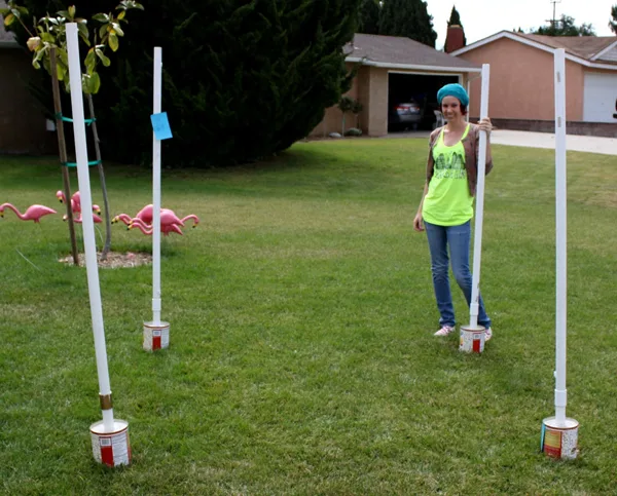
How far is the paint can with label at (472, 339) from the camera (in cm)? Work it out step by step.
Edges: (468, 325), (468, 353)
Physical size ≈ 19.6 cm
Size in the image = 353 − 325 = 28 px
Focal length ≈ 730 px
Distance from the camera = focal length × physical size ÷ size in the image = 730 × 19.6 ÷ 28 = 511.0 cm
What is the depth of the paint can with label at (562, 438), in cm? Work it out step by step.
Edges: (566, 417), (566, 459)
Physical size ≈ 20.9 cm
Size in the image = 459 − 417 = 42 px
Distance from the camera = focal length × physical size ÷ size in the image = 730 × 20.9 ÷ 42 = 363.3 cm
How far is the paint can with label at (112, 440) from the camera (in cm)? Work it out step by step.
Edges: (114, 419), (114, 467)
Physical size ≈ 22.6 cm
Size in the image = 467 − 419 = 48 px
Distance from the camera = focal length × physical size ÷ size in the image = 730 × 22.6 ÷ 48 = 343.7 cm
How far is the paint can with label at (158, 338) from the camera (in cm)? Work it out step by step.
Edges: (153, 321), (153, 351)
Physical size ≈ 20.7 cm
Size in the image = 351 − 321 = 30 px
Distance from the camera = focal length × physical size ÷ size in the image = 730 × 20.7 ÷ 30 = 503.7 cm
